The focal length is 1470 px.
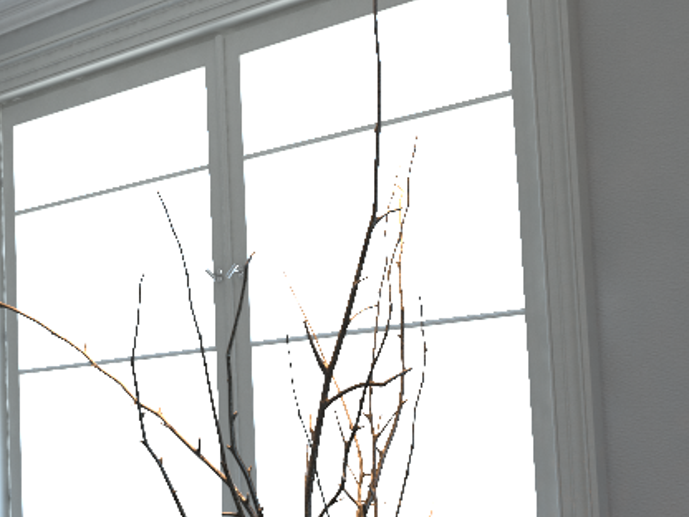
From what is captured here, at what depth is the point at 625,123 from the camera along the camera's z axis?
3.48 metres

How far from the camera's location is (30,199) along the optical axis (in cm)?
531

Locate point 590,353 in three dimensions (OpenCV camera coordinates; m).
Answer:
(0.58, 0.22, 3.46)

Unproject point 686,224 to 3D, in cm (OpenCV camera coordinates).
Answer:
(77, -8, 335)

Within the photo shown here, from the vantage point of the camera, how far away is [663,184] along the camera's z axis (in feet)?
11.2

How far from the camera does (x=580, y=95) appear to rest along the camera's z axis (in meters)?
3.56

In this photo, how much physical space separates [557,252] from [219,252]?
4.09ft

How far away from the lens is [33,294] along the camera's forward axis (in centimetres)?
527

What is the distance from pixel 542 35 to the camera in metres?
3.64

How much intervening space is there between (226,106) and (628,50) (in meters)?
1.40

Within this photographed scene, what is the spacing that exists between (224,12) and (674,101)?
155 cm

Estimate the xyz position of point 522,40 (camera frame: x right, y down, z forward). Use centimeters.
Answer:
(45, -55, 374)

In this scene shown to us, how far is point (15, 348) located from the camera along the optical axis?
509 cm

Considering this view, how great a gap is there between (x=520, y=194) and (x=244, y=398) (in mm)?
1115

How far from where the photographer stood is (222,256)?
174 inches

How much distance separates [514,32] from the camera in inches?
148
